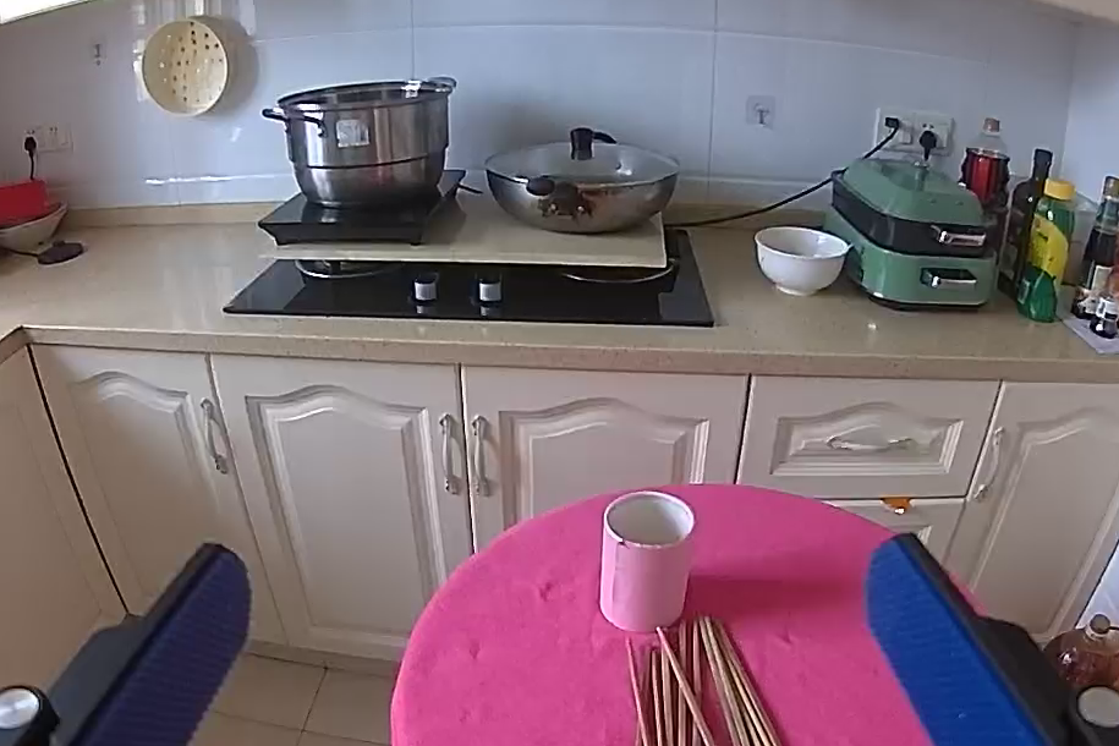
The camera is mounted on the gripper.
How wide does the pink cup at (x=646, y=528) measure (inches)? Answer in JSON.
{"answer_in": 3.1}
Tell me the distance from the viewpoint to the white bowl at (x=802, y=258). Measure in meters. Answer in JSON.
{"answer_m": 1.127}
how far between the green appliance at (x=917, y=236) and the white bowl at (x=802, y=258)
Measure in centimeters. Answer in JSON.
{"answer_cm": 18.8}
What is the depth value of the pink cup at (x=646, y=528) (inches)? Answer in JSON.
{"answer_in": 26.8}
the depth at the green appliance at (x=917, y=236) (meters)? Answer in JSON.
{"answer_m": 1.061}
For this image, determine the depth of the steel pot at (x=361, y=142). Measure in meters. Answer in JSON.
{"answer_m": 1.122}
